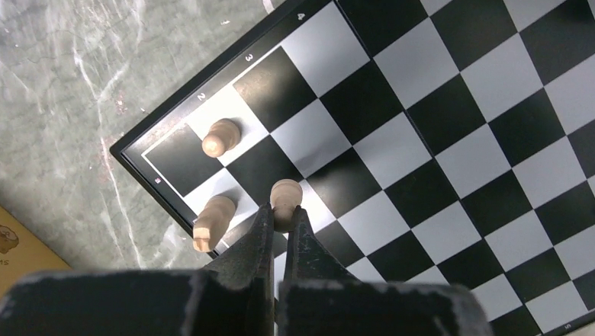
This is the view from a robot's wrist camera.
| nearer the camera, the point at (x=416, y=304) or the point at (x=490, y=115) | the point at (x=416, y=304) |
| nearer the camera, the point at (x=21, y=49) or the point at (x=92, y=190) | the point at (x=21, y=49) |
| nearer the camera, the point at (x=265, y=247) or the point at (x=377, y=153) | the point at (x=265, y=247) |
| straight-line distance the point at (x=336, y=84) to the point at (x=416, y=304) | 14.7 centimeters |
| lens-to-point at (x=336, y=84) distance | 16.7 centimeters |
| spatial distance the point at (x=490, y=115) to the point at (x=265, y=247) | 14.3 centimeters |
